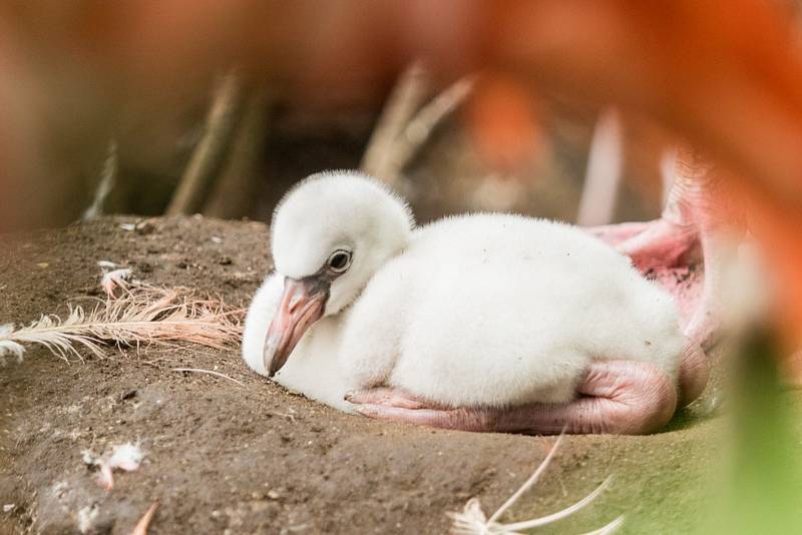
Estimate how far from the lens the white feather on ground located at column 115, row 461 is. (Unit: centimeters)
Around 51.6 centimeters.

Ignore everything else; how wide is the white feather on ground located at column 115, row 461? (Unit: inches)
Around 0.5 inches.

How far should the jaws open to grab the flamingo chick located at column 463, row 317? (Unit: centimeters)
Around 8.4 centimeters.

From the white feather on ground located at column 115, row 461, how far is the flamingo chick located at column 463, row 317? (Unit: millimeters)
Around 141 millimeters.

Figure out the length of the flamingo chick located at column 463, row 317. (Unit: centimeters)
Around 17.3 centimeters.

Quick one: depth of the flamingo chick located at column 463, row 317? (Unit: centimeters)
Around 55.6 centimeters.

